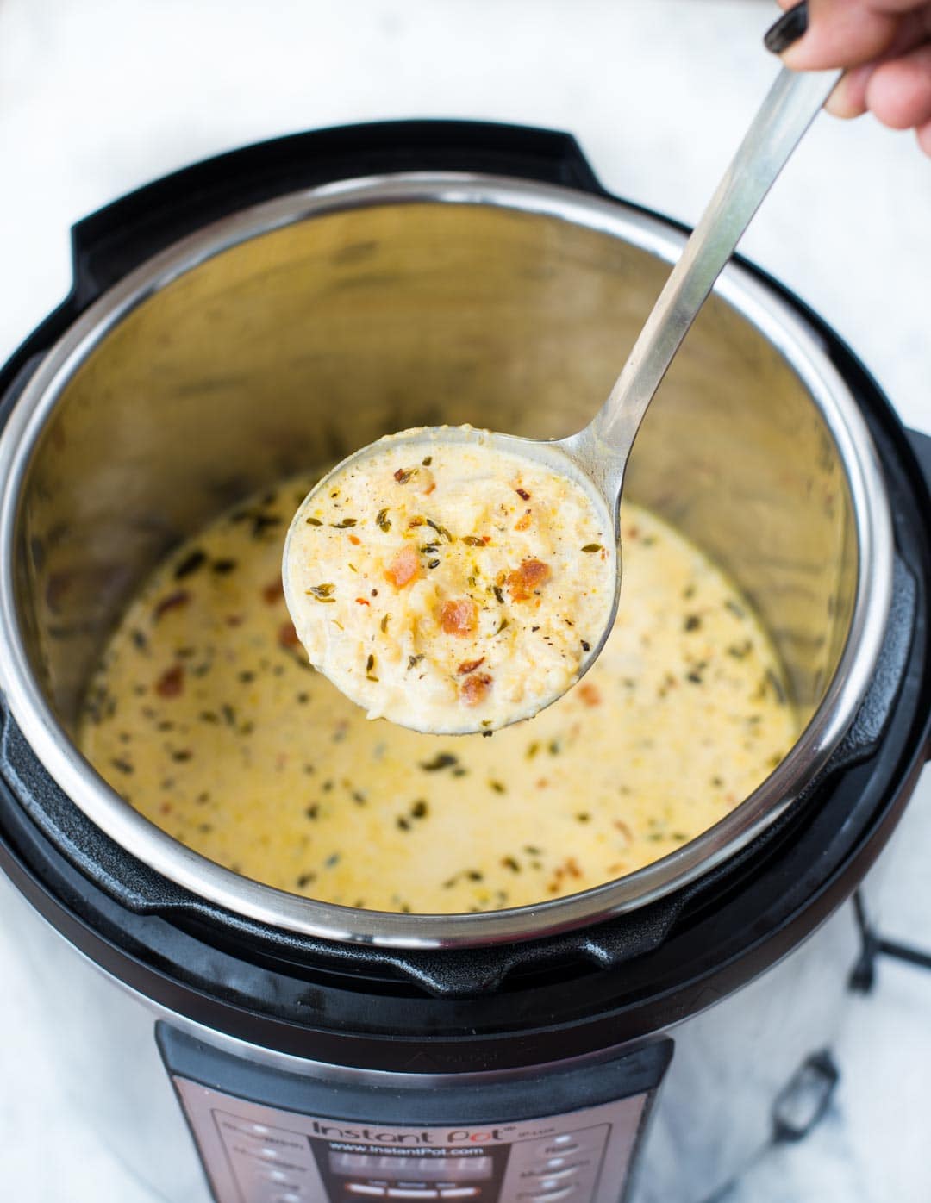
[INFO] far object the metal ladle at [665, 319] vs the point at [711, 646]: the point at [711, 646]
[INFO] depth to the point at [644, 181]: 79 cm
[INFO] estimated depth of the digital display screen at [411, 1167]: 52 cm
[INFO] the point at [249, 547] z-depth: 73 cm
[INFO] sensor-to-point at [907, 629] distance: 55 cm
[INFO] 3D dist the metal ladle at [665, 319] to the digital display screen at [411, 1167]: 24 cm
